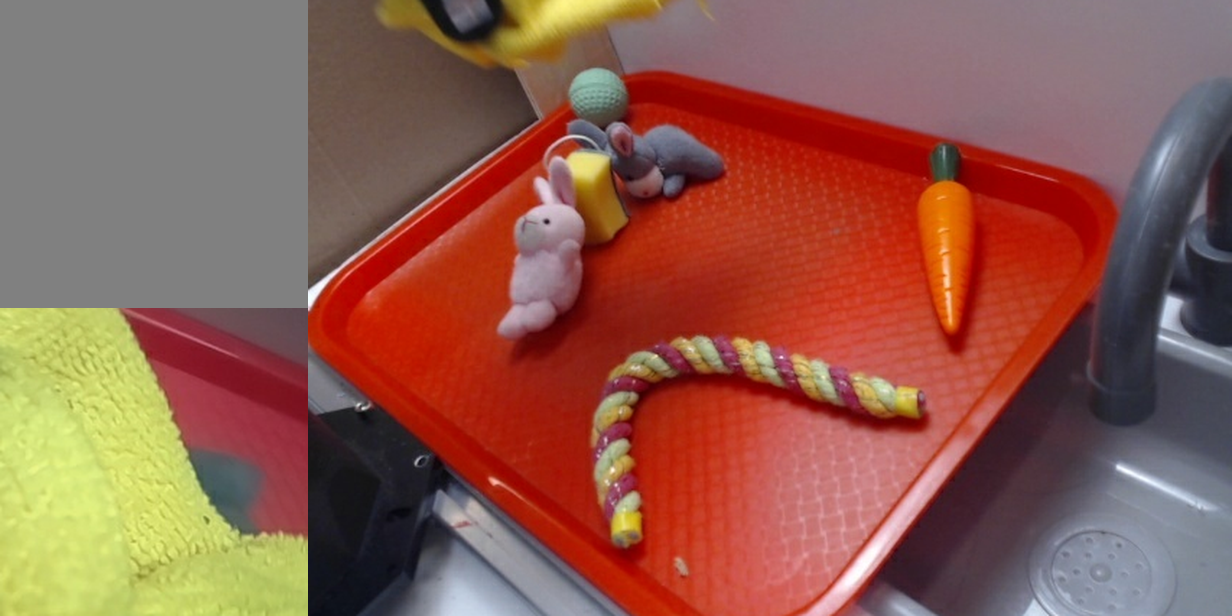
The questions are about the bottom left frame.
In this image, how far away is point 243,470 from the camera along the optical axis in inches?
11.66

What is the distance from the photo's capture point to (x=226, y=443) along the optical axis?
0.298 meters

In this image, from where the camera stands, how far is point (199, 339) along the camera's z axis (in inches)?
11.67

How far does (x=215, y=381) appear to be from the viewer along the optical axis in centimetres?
30.5

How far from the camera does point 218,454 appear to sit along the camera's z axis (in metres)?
0.293

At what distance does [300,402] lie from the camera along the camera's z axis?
0.312m

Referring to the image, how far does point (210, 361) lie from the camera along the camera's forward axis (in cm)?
30.0

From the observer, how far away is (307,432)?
12.48 inches

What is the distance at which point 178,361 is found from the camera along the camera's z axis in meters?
0.300

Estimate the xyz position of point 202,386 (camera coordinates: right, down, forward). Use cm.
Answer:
(2.5, -4.0, 30.3)
